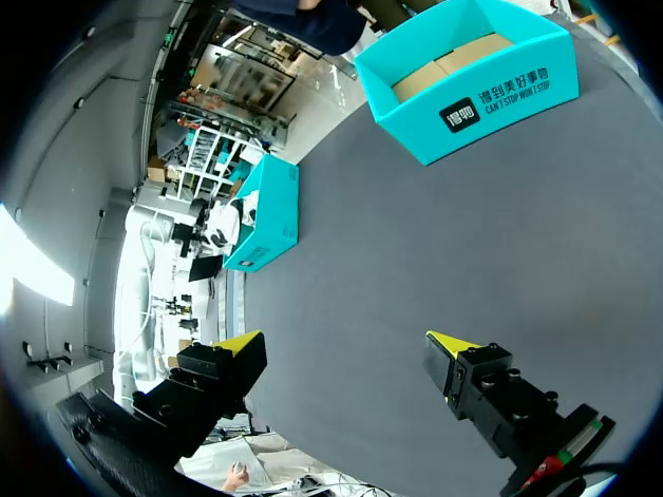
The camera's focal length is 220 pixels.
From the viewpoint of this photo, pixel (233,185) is 3735mm away.
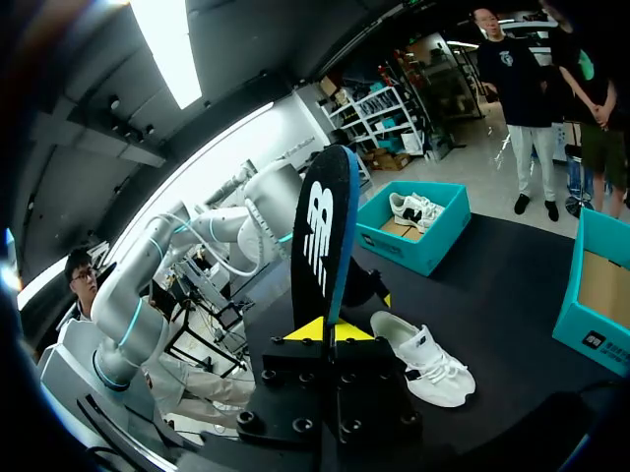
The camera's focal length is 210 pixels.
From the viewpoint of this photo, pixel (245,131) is 3776mm away.
